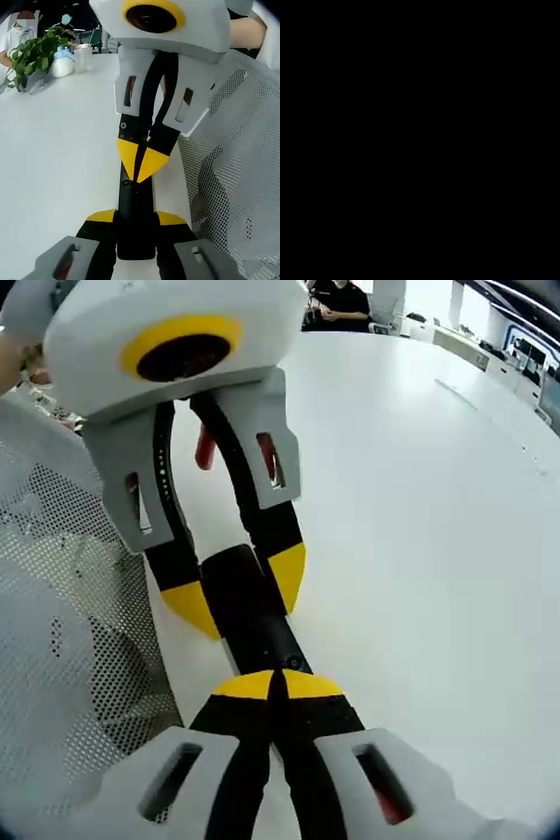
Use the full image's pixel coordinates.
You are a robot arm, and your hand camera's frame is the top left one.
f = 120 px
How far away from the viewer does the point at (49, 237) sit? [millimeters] Around 78 mm
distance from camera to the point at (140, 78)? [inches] Around 3.4 in
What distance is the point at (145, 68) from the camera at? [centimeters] Around 8.3 cm
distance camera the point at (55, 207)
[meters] Around 0.107 m
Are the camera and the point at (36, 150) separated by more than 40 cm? No
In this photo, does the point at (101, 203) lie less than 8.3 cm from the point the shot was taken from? No
